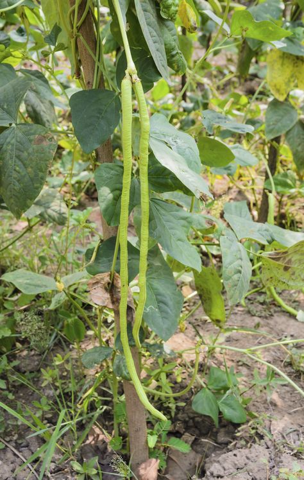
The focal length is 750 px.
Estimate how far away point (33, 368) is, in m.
1.40
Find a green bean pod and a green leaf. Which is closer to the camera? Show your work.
Green bean pod: pixel (124, 246), depth ≈ 86.9 cm
Green leaf: pixel (161, 296), depth ≈ 102.8 cm
Compare the depths: 86.9 < 102.8
Closer: green bean pod
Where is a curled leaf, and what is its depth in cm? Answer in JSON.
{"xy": [107, 291], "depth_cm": 102.4}
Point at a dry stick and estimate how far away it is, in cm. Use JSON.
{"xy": [272, 171], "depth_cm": 174.9}
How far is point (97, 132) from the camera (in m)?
0.96
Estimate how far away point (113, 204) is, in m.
0.96
